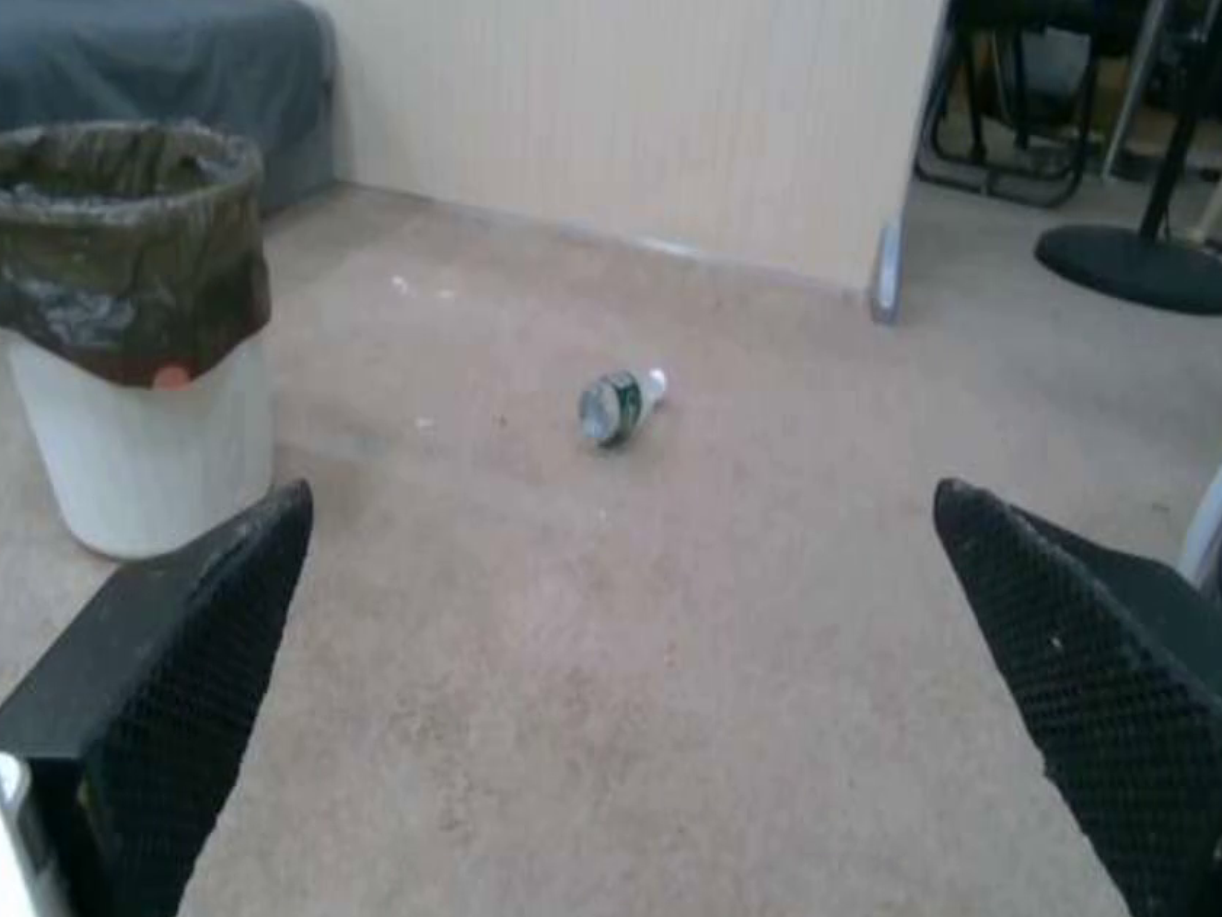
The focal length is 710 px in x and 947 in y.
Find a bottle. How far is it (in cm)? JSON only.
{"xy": [615, 403], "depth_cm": 86.4}
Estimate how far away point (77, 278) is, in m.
0.549
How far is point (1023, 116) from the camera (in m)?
2.697
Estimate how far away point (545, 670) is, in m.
0.602
